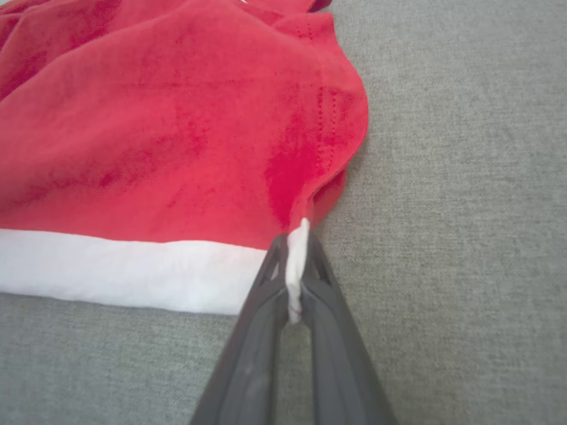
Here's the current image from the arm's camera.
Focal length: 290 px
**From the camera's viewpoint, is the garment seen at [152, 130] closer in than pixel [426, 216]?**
no

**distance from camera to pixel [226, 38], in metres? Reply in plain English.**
The distance from the camera to pixel [226, 38] is 0.126 metres.

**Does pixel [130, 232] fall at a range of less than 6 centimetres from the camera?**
no

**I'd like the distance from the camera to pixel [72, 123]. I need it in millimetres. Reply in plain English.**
The estimated depth of pixel [72, 123] from the camera is 138 millimetres.

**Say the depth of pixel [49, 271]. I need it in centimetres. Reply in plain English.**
Pixel [49, 271] lies at roughly 12.1 centimetres from the camera.

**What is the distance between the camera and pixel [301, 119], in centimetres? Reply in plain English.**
Pixel [301, 119] appears at a camera distance of 11.6 centimetres.

